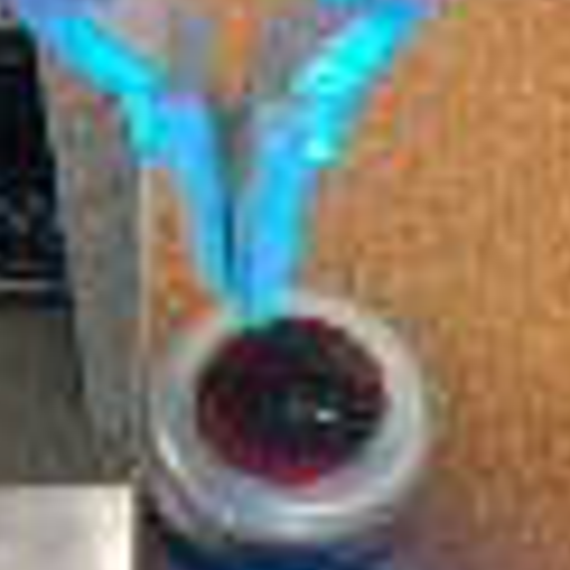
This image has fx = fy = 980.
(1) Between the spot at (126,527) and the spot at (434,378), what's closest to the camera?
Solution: The spot at (434,378)
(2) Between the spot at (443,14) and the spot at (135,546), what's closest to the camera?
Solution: The spot at (135,546)
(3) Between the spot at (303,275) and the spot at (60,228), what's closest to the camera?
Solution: The spot at (303,275)
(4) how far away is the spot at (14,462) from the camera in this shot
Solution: 144.0 cm
